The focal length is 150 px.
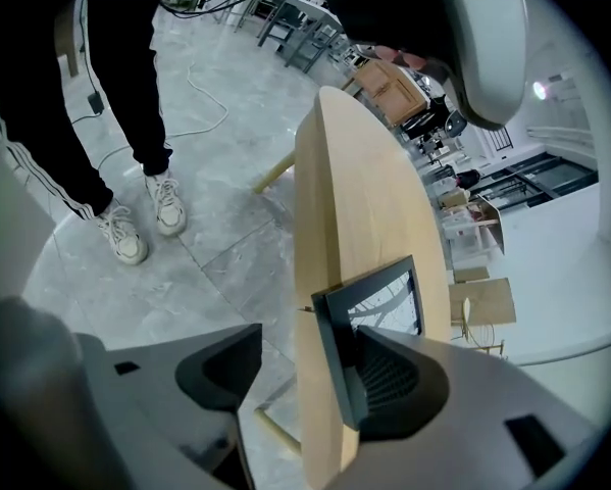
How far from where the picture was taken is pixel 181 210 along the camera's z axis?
0.400 meters

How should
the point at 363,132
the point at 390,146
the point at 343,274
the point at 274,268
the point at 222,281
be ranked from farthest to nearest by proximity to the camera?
the point at 274,268 > the point at 222,281 > the point at 390,146 > the point at 363,132 > the point at 343,274

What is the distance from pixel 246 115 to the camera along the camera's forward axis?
65.8 cm

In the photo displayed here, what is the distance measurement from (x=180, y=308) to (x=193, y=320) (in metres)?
0.054

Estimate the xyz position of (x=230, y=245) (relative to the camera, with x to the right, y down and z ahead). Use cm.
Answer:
(-26.4, 0.1, 50.7)

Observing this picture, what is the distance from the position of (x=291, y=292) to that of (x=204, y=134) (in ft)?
2.566

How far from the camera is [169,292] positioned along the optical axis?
372 millimetres

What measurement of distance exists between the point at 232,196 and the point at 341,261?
565 millimetres

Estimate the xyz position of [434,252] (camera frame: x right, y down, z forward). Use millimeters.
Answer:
(322, 17, 317)

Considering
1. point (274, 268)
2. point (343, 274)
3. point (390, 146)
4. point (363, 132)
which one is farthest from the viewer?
point (274, 268)

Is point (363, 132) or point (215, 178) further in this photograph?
point (215, 178)

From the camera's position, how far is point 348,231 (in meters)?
0.133

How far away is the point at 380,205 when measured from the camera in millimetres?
186

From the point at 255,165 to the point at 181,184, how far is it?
31.7 cm

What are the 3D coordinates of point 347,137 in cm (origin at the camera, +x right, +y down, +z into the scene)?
(5.9, -15.5, 19.1)

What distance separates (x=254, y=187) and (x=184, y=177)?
27.6 cm

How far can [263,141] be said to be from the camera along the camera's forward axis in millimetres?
684

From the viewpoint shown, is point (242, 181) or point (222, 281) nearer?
point (222, 281)

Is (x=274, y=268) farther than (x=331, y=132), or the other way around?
(x=274, y=268)

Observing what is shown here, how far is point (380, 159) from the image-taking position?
0.246 metres

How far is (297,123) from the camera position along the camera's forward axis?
0.859 m

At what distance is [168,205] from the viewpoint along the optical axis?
14.29 inches

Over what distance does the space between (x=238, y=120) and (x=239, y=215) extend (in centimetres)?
53.7
